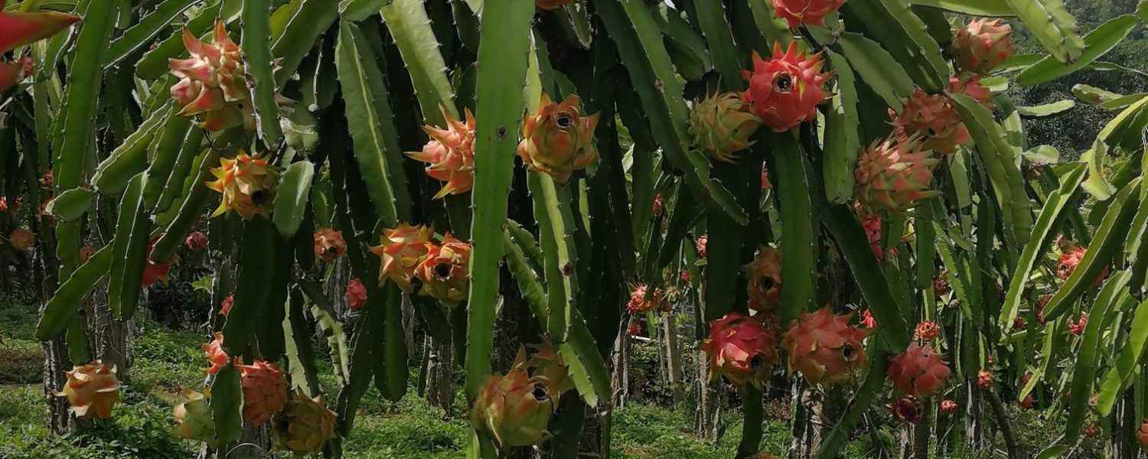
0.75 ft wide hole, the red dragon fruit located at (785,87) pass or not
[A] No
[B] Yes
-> B
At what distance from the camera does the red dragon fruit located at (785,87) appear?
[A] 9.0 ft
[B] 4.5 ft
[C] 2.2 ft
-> B
